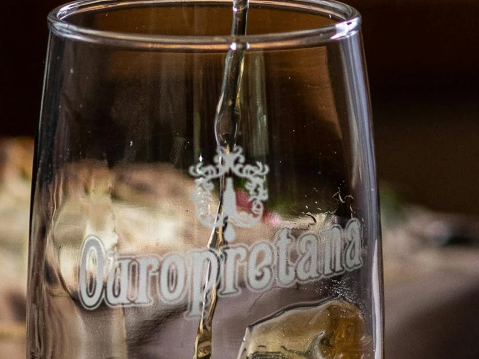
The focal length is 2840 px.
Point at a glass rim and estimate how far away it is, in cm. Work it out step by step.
Location: (218, 42)
Opposite edges: (48, 19), (360, 22)
Span in pixels = √((360 - 48)² + (22 - 19)²) = 312 px
Actual span ≈ 6.0 cm
Distance = focal length · actual span / span in pixels = 2840 · 6.0 / 312 = 54.6 cm
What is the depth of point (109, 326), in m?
0.53
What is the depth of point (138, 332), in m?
0.53
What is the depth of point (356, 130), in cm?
54.2
